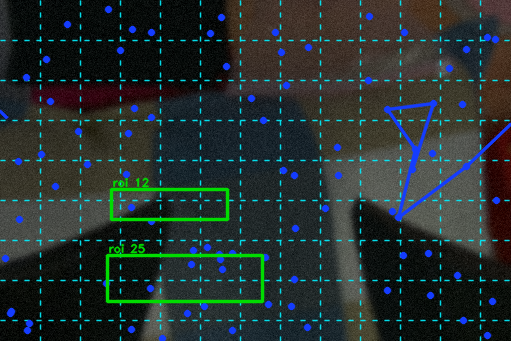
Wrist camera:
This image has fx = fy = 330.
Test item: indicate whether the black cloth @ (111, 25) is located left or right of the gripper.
Left
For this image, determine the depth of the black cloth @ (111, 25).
42.5 centimeters
